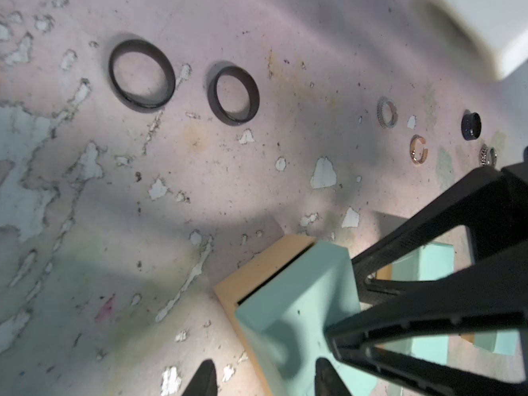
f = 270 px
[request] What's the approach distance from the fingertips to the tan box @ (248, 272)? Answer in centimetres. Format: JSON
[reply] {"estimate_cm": 3.6}
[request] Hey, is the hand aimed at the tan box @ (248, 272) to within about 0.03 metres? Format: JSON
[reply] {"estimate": true}
